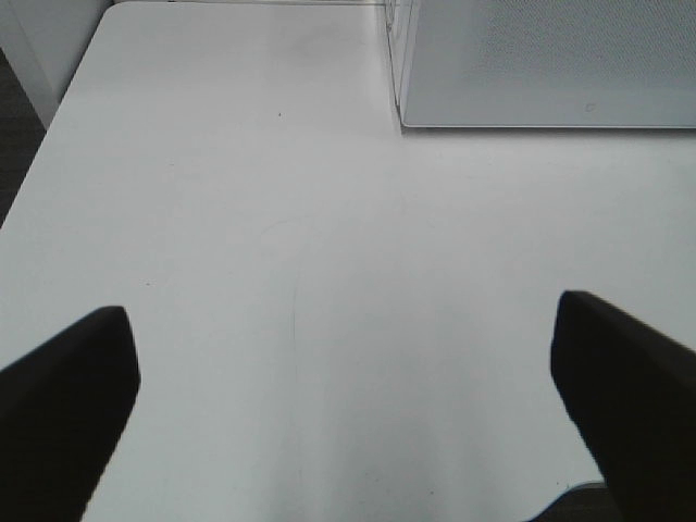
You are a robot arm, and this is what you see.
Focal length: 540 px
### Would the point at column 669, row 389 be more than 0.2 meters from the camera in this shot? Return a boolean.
False

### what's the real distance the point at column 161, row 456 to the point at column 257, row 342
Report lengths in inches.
4 inches

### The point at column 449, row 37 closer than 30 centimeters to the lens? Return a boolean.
False

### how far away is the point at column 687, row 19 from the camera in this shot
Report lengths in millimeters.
444 millimeters

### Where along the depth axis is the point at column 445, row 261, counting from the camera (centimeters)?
45 centimeters

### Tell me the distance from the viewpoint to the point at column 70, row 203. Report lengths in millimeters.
477 millimeters

